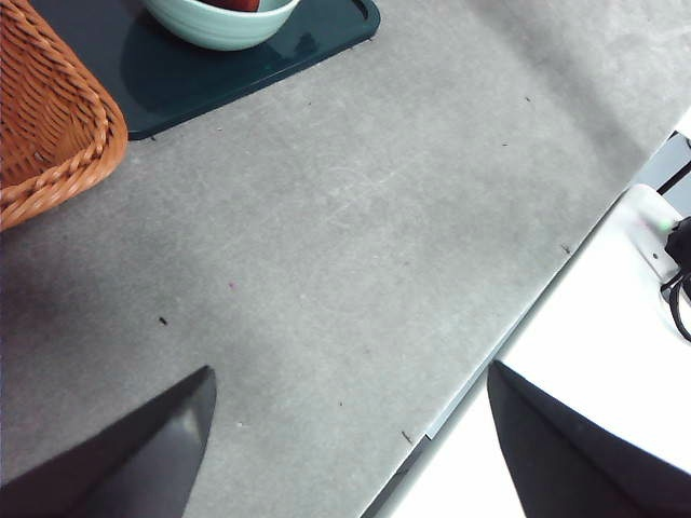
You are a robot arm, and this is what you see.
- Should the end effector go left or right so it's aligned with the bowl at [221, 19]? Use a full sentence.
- In this image, the bowl at [221, 19] sits on the gripper's left.
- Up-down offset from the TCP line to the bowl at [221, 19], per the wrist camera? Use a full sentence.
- To line the gripper up with the bowl at [221, 19] in its own frame, it must move 10.4 centimeters up.
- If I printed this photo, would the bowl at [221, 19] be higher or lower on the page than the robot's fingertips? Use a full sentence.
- In the photo, the bowl at [221, 19] appears higher than the robot's fingertips.
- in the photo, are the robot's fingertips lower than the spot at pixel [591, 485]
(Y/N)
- N.
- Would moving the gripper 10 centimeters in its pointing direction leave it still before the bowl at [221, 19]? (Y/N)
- Y
